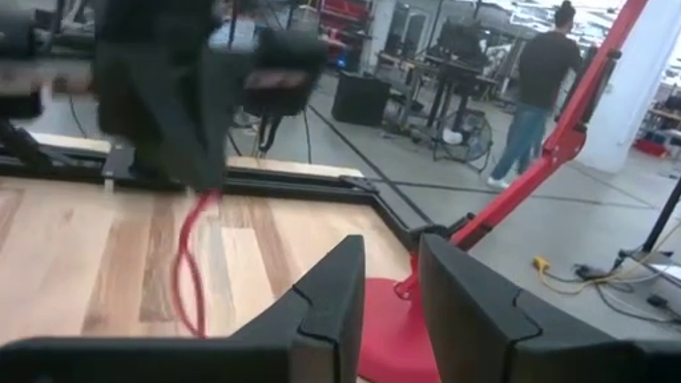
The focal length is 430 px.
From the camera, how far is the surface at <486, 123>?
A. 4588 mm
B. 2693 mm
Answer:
A
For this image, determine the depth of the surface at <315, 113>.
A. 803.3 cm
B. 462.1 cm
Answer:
B
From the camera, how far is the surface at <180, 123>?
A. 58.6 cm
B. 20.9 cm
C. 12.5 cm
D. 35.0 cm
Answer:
B
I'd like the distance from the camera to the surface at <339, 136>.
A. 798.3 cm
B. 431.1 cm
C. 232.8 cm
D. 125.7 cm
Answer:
B
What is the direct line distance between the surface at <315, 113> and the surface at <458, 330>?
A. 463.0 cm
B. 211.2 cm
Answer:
A
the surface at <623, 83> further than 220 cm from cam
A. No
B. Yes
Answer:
B
